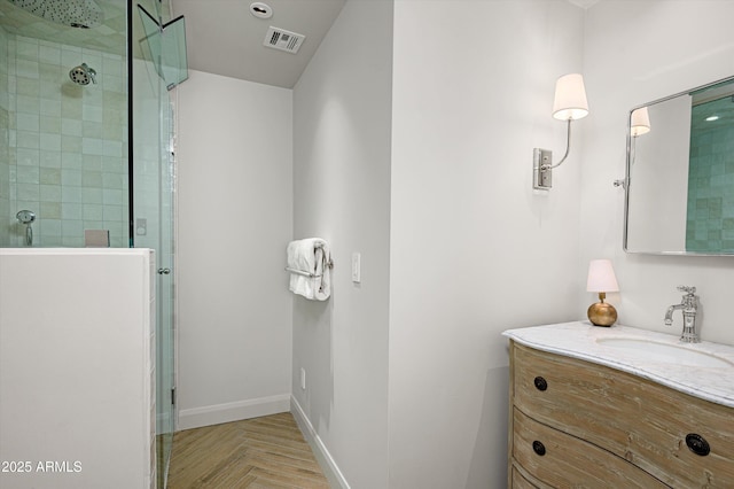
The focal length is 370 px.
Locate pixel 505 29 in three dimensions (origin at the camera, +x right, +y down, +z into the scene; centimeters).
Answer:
(60, -94, 160)

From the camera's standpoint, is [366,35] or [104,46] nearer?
[104,46]

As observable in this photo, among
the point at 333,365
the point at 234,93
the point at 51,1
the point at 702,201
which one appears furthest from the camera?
the point at 234,93

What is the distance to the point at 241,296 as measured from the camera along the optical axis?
2721 millimetres

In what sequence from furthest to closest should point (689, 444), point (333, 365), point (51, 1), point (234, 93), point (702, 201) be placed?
point (234, 93)
point (333, 365)
point (702, 201)
point (51, 1)
point (689, 444)

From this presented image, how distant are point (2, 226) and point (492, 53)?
1881 mm

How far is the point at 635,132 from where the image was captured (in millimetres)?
1587

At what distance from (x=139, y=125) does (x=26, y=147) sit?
33cm

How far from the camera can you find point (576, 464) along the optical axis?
3.95 feet

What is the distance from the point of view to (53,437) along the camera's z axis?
97cm

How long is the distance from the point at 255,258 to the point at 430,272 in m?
1.69

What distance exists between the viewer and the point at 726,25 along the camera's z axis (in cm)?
133

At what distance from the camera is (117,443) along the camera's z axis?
3.34ft

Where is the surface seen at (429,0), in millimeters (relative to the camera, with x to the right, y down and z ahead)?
(242, -943, 1425)

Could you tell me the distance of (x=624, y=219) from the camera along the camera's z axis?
1620 millimetres

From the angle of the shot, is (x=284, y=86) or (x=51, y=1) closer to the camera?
(x=51, y=1)

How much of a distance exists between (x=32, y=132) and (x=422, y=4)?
1416 mm

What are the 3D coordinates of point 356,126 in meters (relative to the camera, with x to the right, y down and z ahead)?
(-0.05, -0.54, 1.69)

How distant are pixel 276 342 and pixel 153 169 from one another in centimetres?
172

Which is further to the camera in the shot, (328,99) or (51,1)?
(328,99)

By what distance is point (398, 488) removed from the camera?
1.39 m

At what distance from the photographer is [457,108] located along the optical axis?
150cm

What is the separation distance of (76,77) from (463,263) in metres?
1.52
